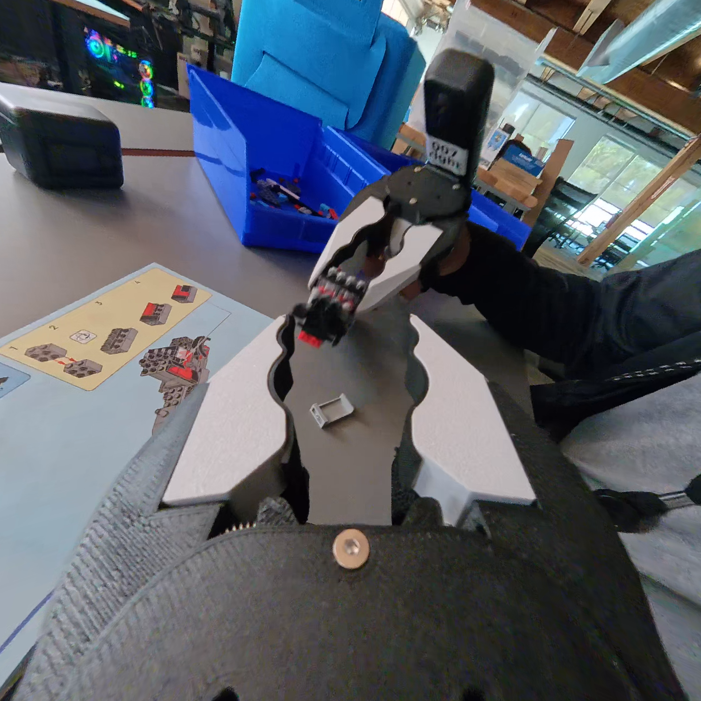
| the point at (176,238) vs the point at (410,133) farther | the point at (410,133) |
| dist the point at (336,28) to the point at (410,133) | 1.14 metres |
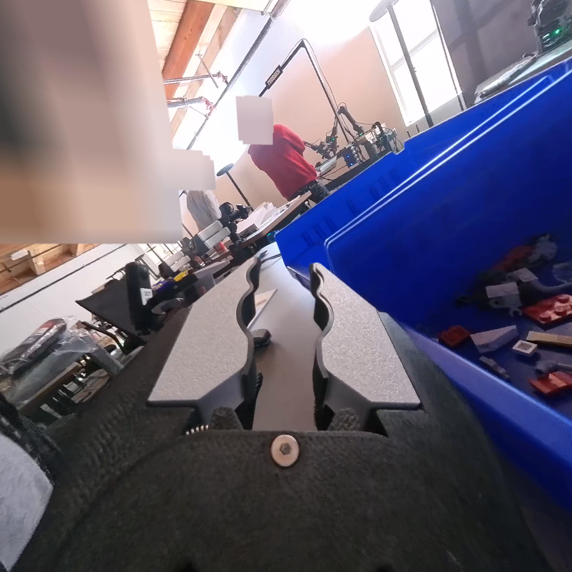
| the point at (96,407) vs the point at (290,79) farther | the point at (290,79) |
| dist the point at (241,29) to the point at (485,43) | 3.06 metres |
